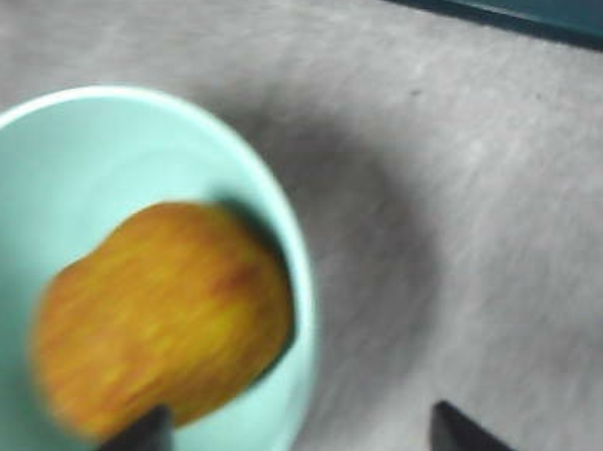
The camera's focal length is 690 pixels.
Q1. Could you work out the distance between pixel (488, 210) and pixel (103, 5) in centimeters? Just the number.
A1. 15.2

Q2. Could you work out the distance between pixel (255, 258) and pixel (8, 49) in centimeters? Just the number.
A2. 14.2

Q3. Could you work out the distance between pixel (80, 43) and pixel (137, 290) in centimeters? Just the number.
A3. 11.7

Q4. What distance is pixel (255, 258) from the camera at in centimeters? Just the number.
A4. 17.8

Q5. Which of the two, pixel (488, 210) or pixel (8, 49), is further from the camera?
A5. pixel (8, 49)

